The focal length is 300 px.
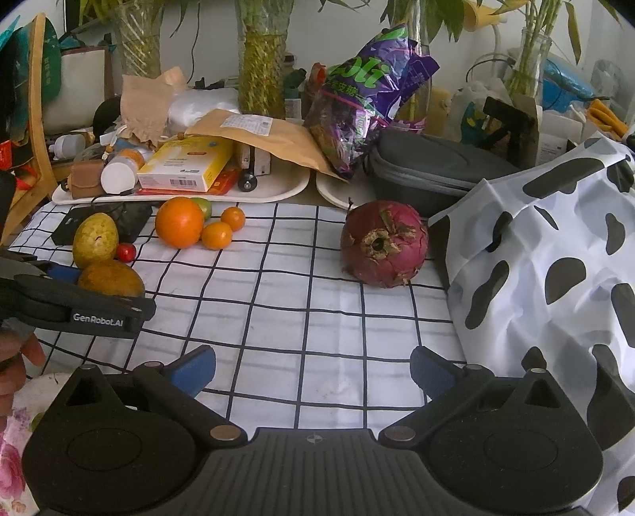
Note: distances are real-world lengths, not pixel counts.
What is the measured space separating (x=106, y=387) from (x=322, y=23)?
0.991 meters

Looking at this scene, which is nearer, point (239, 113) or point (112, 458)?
point (112, 458)

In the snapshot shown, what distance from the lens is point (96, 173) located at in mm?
316

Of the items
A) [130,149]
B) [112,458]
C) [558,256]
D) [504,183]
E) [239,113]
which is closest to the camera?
[112,458]

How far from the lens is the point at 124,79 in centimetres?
30.3

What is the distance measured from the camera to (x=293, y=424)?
0.590ft

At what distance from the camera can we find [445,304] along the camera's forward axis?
25.7 cm

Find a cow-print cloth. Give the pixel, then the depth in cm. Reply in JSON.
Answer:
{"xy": [556, 270], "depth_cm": 19.3}

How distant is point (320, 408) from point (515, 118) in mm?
450

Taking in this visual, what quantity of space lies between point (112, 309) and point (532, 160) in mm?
497

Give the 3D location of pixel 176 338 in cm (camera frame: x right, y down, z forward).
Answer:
(-11.1, 5.0, 21.9)

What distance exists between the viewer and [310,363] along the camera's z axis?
21.3cm

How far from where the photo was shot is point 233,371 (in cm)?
20.4

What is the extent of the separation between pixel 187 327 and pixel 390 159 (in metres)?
0.258

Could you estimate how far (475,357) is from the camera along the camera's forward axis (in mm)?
206

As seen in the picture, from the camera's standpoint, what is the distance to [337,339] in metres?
0.227

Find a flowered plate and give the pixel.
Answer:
(15, 437)

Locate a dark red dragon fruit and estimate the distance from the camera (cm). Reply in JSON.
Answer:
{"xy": [382, 242], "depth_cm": 22.3}

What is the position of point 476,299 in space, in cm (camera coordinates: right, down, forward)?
(13.7, 1.9, 22.6)

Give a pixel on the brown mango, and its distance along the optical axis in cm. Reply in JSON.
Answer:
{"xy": [112, 278], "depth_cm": 21.3}

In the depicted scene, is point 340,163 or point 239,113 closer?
point 340,163
